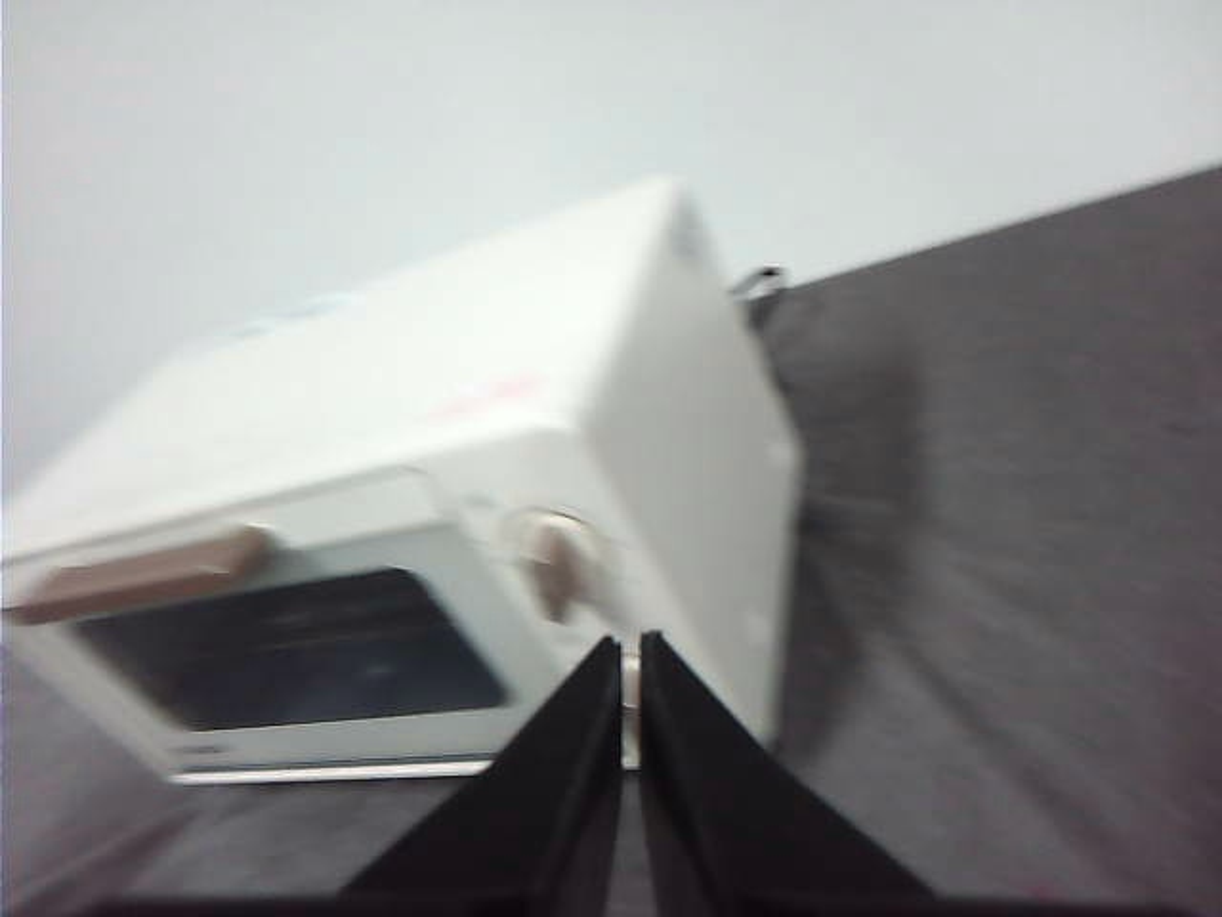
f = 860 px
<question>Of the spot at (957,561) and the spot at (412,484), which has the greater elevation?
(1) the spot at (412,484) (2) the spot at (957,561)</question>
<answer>1</answer>
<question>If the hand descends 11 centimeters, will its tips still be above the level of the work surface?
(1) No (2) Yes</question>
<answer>2</answer>
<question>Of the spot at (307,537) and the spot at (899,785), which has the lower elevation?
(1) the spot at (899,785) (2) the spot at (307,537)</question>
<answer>1</answer>
